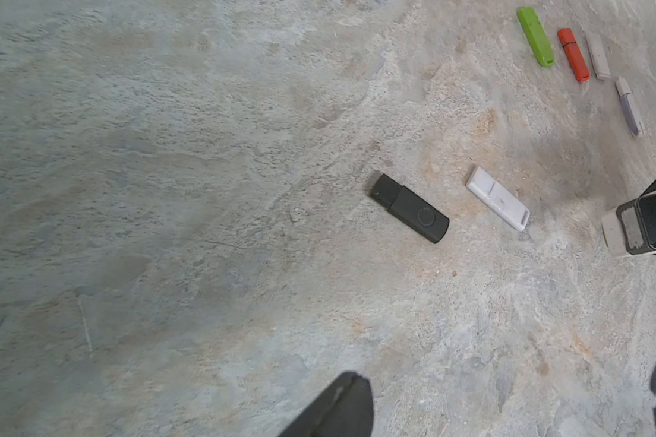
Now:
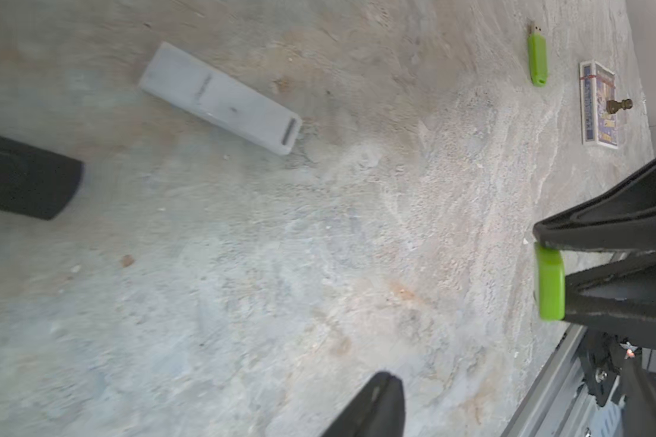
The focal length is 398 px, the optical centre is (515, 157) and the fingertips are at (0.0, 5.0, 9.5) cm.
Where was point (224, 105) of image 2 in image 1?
[498, 199]
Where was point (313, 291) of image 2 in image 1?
[529, 322]
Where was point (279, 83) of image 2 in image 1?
[518, 191]
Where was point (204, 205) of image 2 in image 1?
[484, 252]
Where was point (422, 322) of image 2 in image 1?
[593, 375]
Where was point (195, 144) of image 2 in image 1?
[482, 219]
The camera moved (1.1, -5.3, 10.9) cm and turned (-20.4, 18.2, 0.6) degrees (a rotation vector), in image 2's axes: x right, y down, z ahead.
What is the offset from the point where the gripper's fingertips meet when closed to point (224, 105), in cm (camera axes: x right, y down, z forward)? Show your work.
Same point in image 1: (498, 199)
Lens distortion: small
Without the rotation = (498, 199) rotated by (20.4, -18.2, -0.6) degrees = (361, 53)
Shift in x = 361 - 224 = 137 px
Pixels from centre = 361 - 515 = -154 px
Depth = (focal length · move right - pixels from centre · move ahead) / shift = (398 · 1.1 - (-154) · 10.9) / 137 = (437.8 - (-1678.6)) / 137 = 2116.4 / 137 = 15.4 cm
Right of the camera = (x - centre x) · depth / focal length = (224 - 515) · 15.4 / 398 = -11.3 cm
Down from the camera = (y - centre y) · depth / focal length = (105 - 157) · 15.4 / 398 = -2.0 cm
Offset = (right, down, depth) - fingertips = (-11.3, -2.0, 15.4) - (0.0, 5.0, 9.5) = (-11.3, -7.0, 5.9) cm
Between the fingers? no
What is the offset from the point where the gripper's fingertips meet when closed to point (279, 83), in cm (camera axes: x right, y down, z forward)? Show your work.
Same point in image 1: (518, 191)
Lens distortion: small
Without the rotation = (518, 191) rotated by (20.4, -18.2, -0.6) degrees = (383, 44)
Shift in x = 383 - 279 = 104 px
Pixels from centre = 383 - 515 = -132 px
Depth = (focal length · move right - pixels from centre · move ahead) / shift = (398 · 1.1 - (-132) · 10.9) / 104 = (437.8 - (-1438.8)) / 104 = 1876.6 / 104 = 18.0 cm
Right of the camera ≈ -10.6 cm
Down from the camera ≈ -3.2 cm
Offset = (right, down, depth) - fingertips = (-10.6, -3.2, 18.0) - (0.0, 5.0, 9.5) = (-10.6, -8.2, 8.5) cm
Between the fingers? no
